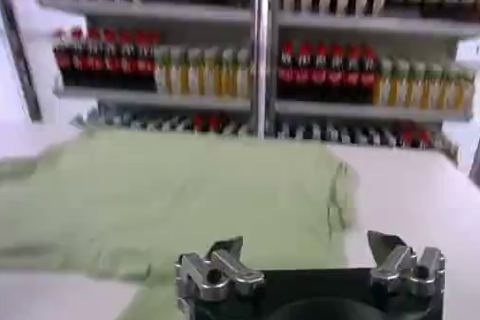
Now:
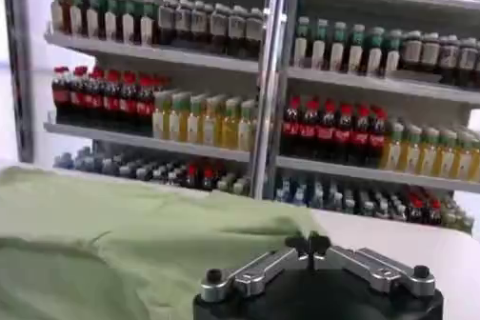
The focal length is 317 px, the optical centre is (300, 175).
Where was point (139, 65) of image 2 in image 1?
[130, 21]
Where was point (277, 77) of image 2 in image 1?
[269, 24]
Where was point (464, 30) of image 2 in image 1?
out of view
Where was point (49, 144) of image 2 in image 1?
[52, 109]
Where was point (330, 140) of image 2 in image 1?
[323, 82]
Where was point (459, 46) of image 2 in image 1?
out of view
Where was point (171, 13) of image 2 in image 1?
out of view
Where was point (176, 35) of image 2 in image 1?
out of view
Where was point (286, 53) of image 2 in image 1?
out of view
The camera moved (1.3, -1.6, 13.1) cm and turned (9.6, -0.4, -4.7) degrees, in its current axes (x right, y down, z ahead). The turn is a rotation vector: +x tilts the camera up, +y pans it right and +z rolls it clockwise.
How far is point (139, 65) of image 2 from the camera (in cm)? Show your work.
Same point in image 1: (130, 21)
Lens distortion: small
With the camera's turn undone = (130, 21) rotated by (-9.6, 0.4, 4.7) degrees = (154, 71)
Shift in x = 154 - 139 = 15 px
Pixels from centre = 154 - 300 = -146 px
Depth = (focal length * move right - pixels from centre * move ahead) / shift = (317 * 1.3 - (-146) * 13.1) / 15 = (412.1 - (-1912.6)) / 15 = 2324.7 / 15 = 155.0 cm
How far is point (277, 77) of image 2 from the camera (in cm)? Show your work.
Same point in image 1: (269, 24)
Lens distortion: small
With the camera's turn undone = (269, 24) rotated by (-9.6, 0.4, 4.7) degrees = (283, 83)
Shift in x = 283 - 277 = 6 px, too small to triangulate
Depth by eye ~ 118.4 cm
